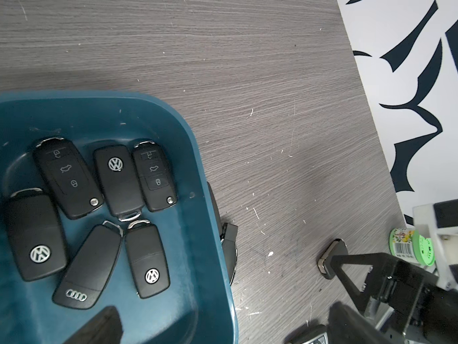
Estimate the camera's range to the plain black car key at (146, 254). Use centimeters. Depth: 21.4 centimeters.
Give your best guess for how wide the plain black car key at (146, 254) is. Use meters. It's about 0.033 meters across.
